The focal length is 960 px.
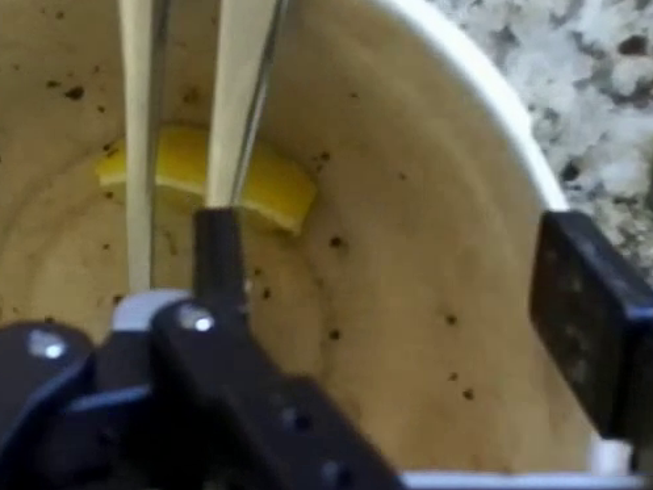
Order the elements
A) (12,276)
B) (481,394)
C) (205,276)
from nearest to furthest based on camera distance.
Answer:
(205,276), (481,394), (12,276)

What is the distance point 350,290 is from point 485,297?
43mm

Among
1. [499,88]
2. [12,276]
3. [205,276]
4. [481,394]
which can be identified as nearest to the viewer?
[205,276]

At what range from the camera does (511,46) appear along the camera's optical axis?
24.3 centimetres

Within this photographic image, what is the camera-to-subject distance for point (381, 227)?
243 mm

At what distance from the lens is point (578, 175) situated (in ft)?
0.802

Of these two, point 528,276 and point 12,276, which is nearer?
point 528,276

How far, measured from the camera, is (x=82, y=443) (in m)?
0.113

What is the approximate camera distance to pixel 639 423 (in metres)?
0.136

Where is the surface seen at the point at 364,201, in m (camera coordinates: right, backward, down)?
(0.009, -0.242, -0.011)

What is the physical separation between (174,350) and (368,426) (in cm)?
14.0

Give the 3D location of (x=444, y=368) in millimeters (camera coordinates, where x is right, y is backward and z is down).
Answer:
(27, -235, 29)

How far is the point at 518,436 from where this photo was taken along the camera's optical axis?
207mm

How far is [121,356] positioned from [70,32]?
0.128 meters

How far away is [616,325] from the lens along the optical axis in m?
0.140

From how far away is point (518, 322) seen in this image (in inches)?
8.05

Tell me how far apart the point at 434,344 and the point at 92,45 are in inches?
4.38

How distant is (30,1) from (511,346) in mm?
133

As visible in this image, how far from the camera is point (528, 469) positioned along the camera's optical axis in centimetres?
20.2

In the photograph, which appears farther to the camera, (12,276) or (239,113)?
(12,276)

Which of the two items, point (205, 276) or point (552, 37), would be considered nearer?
point (205, 276)

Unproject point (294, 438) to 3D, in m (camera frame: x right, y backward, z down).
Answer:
(-0.003, -0.095, 0.019)

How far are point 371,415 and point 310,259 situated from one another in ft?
0.139
